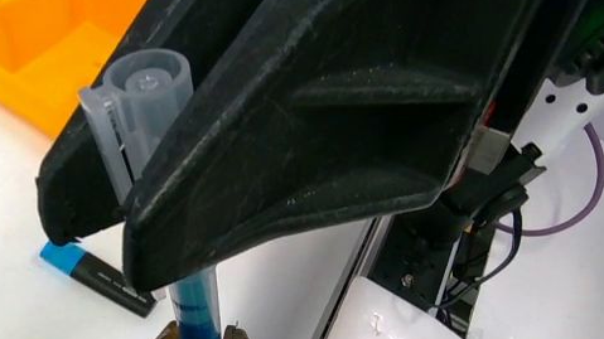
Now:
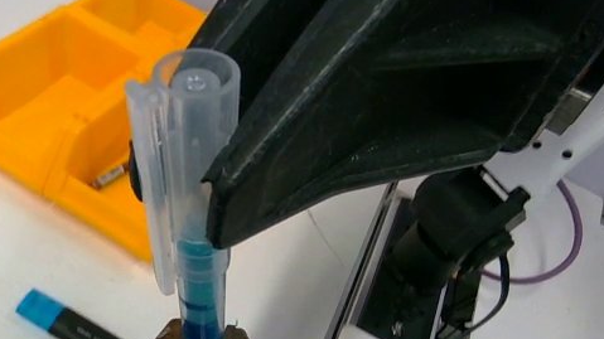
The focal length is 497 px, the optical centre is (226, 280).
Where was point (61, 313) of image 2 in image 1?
[82, 257]
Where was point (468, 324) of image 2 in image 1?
[478, 278]
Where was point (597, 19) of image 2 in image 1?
moved
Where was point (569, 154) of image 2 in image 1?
[584, 108]
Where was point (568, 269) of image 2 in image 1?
[582, 221]
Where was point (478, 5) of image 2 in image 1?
moved
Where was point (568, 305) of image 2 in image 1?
[580, 262]
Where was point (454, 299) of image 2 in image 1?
[468, 256]
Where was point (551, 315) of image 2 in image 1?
[562, 272]
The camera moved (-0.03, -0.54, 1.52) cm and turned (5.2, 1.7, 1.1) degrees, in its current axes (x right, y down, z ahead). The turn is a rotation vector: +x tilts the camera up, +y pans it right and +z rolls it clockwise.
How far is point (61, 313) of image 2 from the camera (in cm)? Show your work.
In image 1: (82, 257)
Lens distortion: small
With the camera's turn undone = (82, 257) rotated by (-5.2, -1.7, -1.1) degrees = (66, 305)
Disparity in y = 305 − 313 = -8 px, too small to triangulate
Depth ≈ 40.1 cm
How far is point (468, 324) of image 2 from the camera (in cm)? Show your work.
In image 1: (478, 278)
Lens distortion: small
With the camera's turn undone = (478, 278) rotated by (-5.2, -1.7, -1.1) degrees = (461, 318)
Disparity in x = 461 − 468 = -7 px, too small to triangulate
Depth ≈ 51.3 cm
